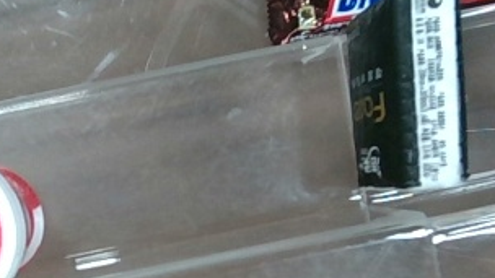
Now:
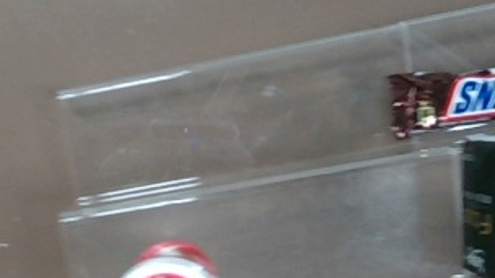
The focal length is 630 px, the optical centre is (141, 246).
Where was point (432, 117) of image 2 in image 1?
[313, 19]
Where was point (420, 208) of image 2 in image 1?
[302, 115]
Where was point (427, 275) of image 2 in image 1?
[316, 201]
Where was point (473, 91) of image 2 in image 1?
out of view
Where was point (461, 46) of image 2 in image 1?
out of view
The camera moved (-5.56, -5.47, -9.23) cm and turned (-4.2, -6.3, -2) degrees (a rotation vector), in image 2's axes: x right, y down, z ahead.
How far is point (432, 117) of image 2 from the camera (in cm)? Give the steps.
Match in image 1: (313, 19)
Lens distortion: small
With the camera's turn undone = (313, 19) rotated by (4.2, 6.3, 2) degrees = (406, -37)
Shift in y = -37 − 117 = -154 px
Pixels from centre = -37 − 246 = -283 px
Depth = (focal length × move down − pixels from centre × move ahead) ÷ shift = (630 × (-5.47) − (-283) × (-9.23)) ÷ (-154) = (-3446.1 − 2612.09) ÷ (-154) = -6058.19 ÷ (-154) = 39.3 cm
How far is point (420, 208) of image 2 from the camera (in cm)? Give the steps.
Match in image 1: (302, 115)
Lens distortion: small
With the camera's turn undone = (302, 115) rotated by (4.2, 6.3, 2) degrees = (388, 68)
Shift in y = 68 − 208 = -140 px
Pixels from centre = 68 − 246 = -178 px
Depth = (focal length × move down − pixels from centre × move ahead) ÷ shift = (630 × (-5.47) − (-178) × (-9.23)) ÷ (-140) = (-3446.1 − 1642.94) ÷ (-140) = -5089.04 ÷ (-140) = 36.4 cm
